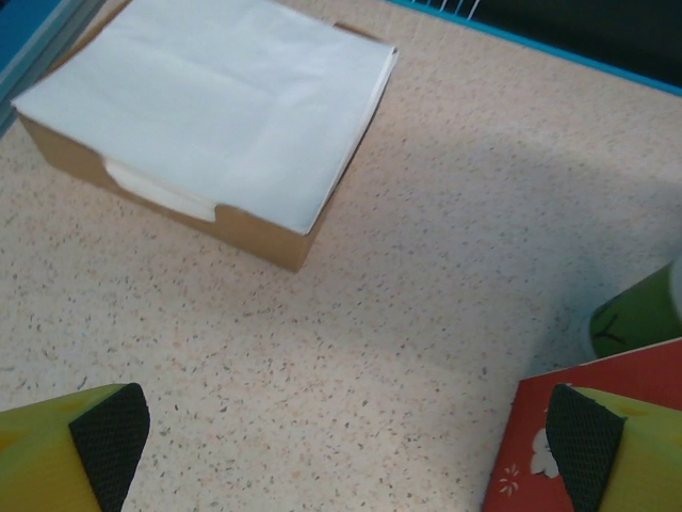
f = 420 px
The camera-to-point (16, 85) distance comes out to 349 mm.
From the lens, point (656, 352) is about 203 mm away.
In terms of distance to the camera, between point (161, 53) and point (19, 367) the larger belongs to point (161, 53).
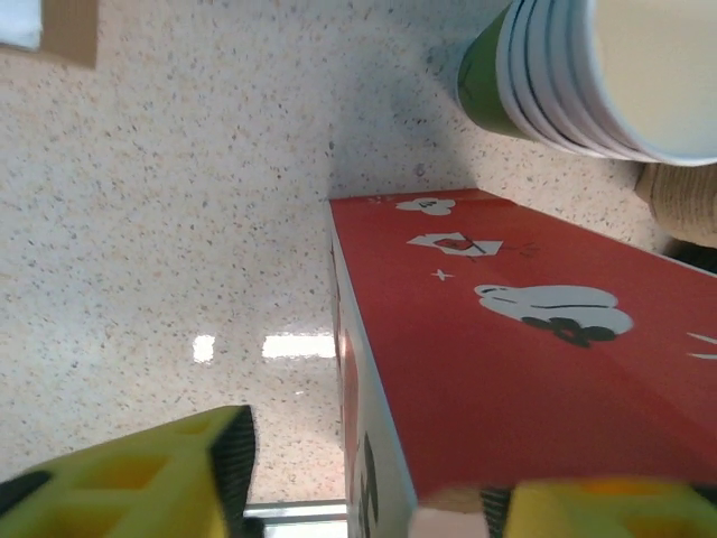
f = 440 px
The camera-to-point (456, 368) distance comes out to 90 mm.
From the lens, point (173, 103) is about 279 mm away.
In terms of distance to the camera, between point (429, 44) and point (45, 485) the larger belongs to point (429, 44).
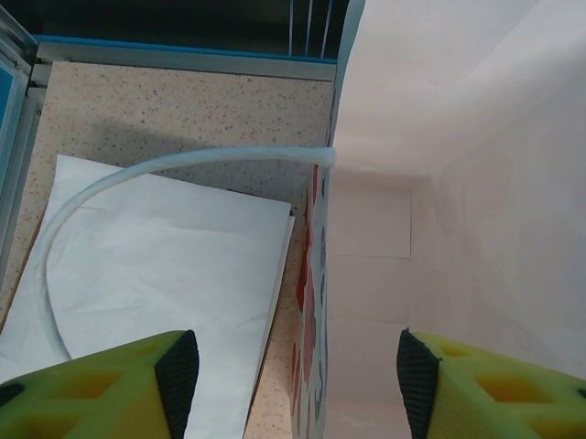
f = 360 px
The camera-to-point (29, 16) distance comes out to 386 mm.
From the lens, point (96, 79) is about 388 mm away.
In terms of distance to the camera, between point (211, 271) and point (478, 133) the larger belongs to point (211, 271).
